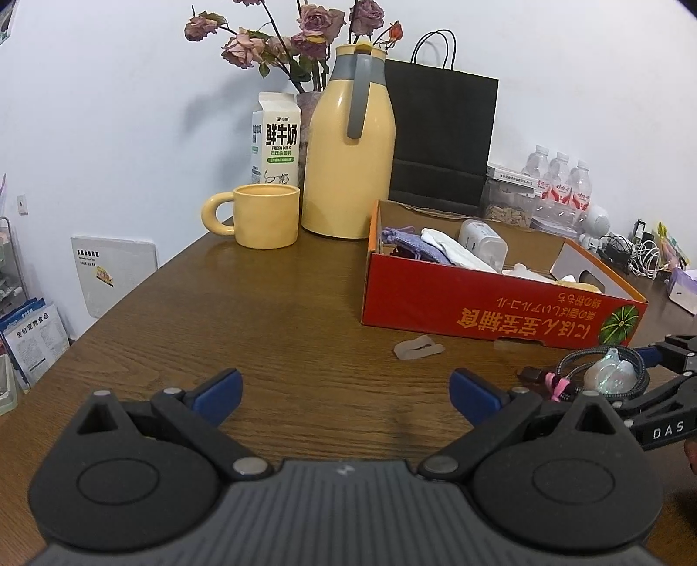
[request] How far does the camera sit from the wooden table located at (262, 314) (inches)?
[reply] 11.7 inches
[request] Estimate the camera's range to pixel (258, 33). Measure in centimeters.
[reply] 44.2 centimeters
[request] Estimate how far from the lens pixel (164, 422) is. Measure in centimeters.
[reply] 7.6 centimeters
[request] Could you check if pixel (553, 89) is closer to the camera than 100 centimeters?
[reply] Yes
